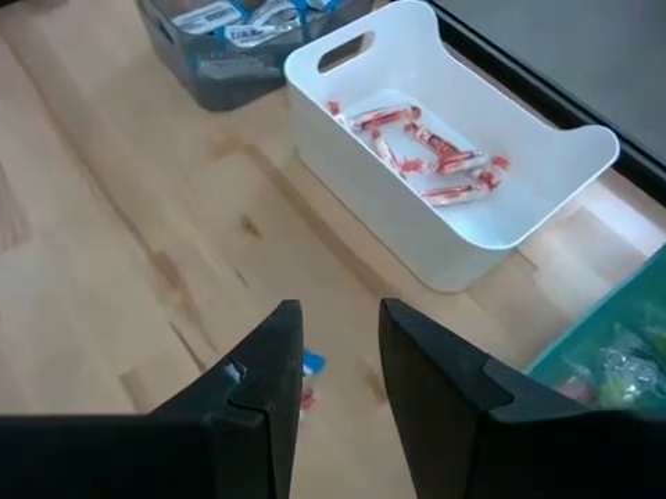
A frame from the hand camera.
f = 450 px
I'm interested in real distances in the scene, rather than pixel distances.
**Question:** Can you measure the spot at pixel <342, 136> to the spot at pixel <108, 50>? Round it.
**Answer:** 28 centimetres.

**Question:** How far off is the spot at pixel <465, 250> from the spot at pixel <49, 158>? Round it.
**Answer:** 32 centimetres.

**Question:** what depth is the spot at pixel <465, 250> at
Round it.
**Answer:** 25 centimetres.

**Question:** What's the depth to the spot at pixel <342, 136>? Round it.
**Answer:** 28 centimetres.

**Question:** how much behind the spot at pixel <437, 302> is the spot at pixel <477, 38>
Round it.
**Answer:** 12 centimetres.

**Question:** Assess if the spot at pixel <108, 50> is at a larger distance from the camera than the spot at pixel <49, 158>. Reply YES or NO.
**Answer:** YES.

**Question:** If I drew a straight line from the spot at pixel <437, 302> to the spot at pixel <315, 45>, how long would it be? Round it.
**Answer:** 20 centimetres.

